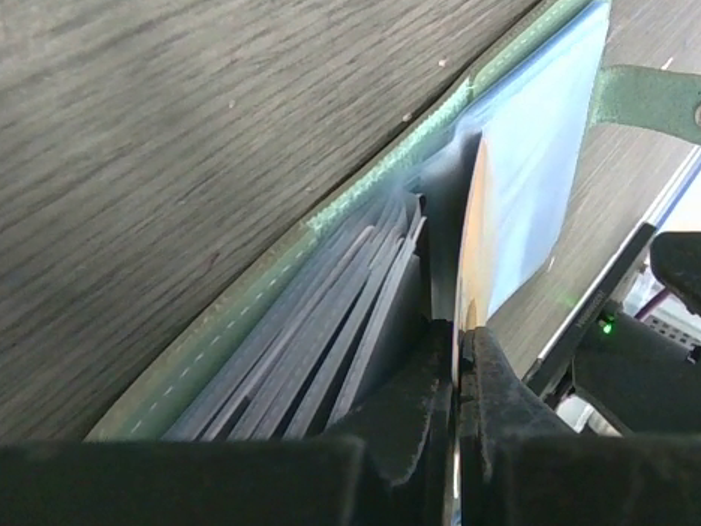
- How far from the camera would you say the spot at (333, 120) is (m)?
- 0.097 meters
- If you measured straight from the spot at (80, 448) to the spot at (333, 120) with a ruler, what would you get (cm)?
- 6.9 centimeters
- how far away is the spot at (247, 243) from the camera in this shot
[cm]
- 9.7 centimeters
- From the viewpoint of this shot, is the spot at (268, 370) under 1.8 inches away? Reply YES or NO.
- NO
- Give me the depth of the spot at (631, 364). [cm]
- 21.6 centimeters
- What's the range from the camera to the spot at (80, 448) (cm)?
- 3.7 centimeters
